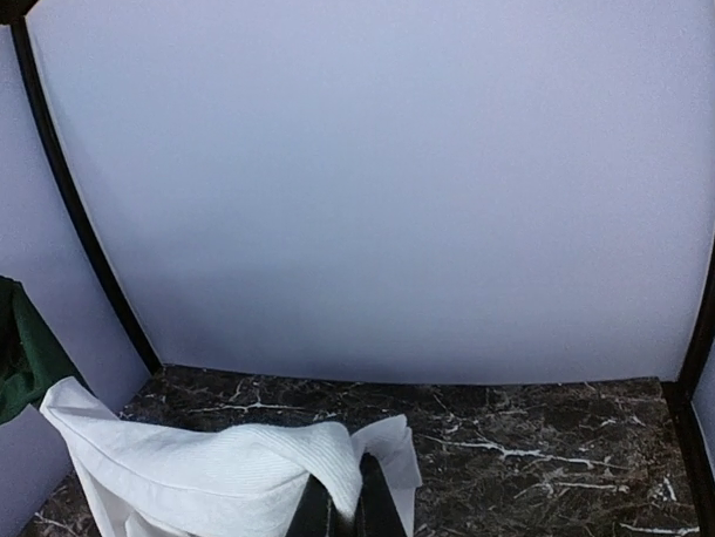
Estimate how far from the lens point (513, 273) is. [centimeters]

55.7

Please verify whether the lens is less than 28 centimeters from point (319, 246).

No.

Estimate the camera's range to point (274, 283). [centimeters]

70.1

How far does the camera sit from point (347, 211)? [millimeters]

591

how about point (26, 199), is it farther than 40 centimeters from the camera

Yes.

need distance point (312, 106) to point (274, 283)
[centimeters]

31.8

